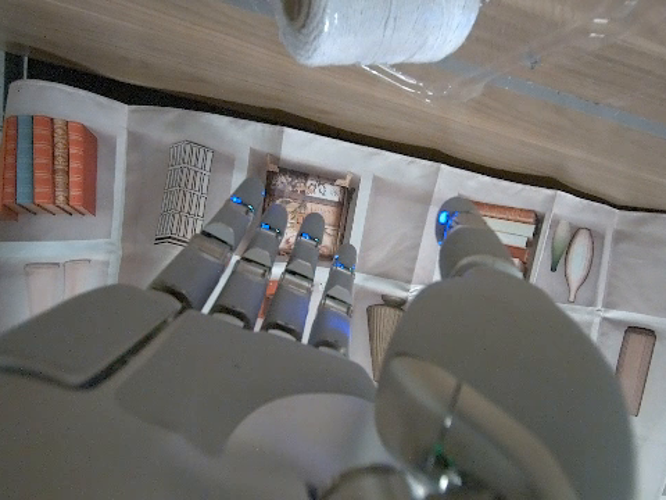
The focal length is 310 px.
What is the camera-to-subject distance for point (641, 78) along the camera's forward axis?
236 mm

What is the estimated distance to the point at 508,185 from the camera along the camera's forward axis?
1.665 ft

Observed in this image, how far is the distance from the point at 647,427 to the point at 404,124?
73.7cm

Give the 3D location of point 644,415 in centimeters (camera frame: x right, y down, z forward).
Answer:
(61.6, 30.4, 59.7)

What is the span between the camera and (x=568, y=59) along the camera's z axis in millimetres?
230

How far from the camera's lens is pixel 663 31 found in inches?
7.52

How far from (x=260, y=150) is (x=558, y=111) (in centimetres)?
35.2

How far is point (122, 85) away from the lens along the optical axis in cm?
45.1

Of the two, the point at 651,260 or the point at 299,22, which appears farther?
the point at 651,260

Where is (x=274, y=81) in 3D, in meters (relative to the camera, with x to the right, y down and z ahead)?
(-0.067, -0.178, 0.358)

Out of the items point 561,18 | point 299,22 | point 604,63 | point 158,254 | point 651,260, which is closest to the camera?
point 299,22

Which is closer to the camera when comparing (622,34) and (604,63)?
(622,34)

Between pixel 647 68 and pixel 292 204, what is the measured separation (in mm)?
376

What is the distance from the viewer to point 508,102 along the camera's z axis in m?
0.304

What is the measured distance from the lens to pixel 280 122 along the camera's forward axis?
46.3 centimetres

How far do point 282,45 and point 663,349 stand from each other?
2.720ft

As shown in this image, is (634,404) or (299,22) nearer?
(299,22)

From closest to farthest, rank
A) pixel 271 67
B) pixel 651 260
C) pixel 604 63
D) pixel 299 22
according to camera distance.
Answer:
pixel 299 22 < pixel 604 63 < pixel 271 67 < pixel 651 260

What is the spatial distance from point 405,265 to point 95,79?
519 mm

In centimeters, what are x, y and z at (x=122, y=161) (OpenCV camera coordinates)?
(-29.9, -11.5, 44.3)

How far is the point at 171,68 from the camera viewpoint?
14.86 inches

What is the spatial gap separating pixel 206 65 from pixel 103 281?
0.313 meters

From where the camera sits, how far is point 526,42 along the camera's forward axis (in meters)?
0.218
